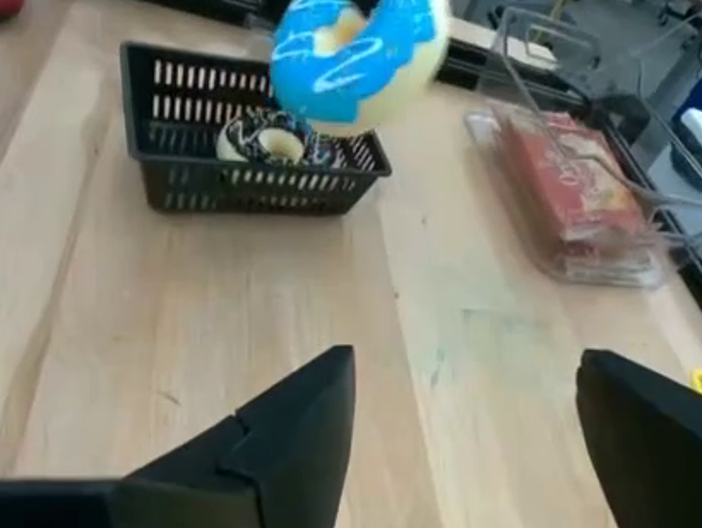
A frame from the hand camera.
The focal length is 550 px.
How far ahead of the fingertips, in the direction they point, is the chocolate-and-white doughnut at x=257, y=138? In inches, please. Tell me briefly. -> 10.8 inches more.
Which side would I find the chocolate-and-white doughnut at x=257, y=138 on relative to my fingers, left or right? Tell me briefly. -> Left!
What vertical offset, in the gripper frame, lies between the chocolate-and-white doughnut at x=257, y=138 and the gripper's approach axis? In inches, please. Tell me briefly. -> Around 0.4 inches up, I think.
